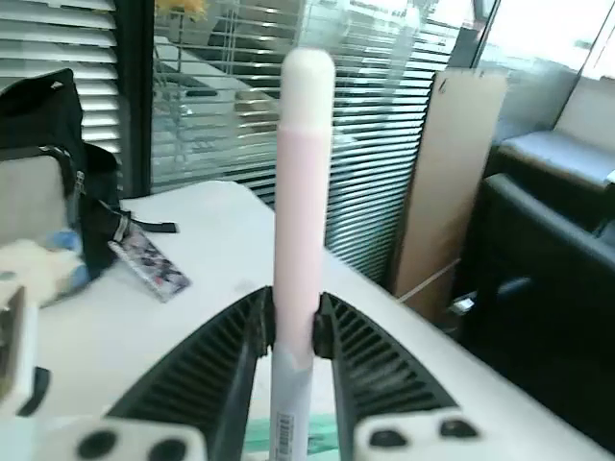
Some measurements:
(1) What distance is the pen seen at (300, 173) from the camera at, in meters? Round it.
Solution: 0.11
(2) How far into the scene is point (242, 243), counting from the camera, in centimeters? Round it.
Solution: 69
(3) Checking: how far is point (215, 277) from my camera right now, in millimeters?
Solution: 610
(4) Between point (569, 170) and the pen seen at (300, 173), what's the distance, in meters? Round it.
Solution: 1.65
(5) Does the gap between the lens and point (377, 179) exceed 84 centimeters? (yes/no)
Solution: yes
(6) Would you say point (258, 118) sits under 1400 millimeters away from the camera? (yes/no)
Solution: yes
